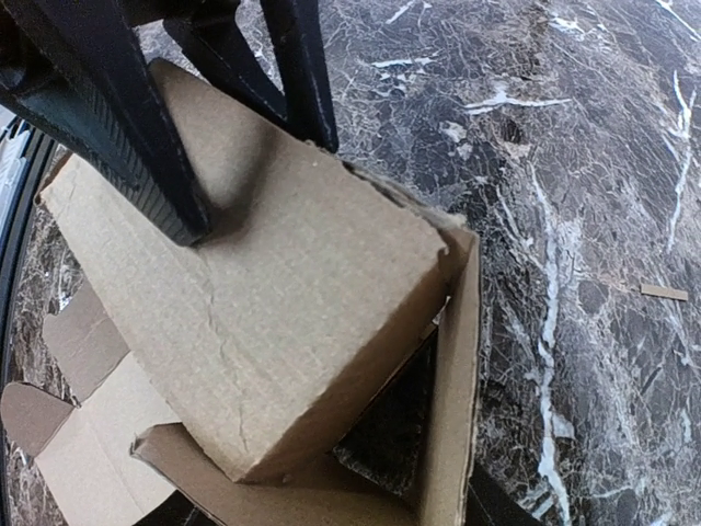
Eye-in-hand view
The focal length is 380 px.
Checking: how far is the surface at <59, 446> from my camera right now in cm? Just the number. 15.9
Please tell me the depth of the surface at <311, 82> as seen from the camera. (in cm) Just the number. 7.8
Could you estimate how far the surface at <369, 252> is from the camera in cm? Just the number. 5.8
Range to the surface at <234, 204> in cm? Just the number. 6.8
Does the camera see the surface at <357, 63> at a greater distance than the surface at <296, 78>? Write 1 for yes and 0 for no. 1
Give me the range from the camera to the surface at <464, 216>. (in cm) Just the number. 17.0
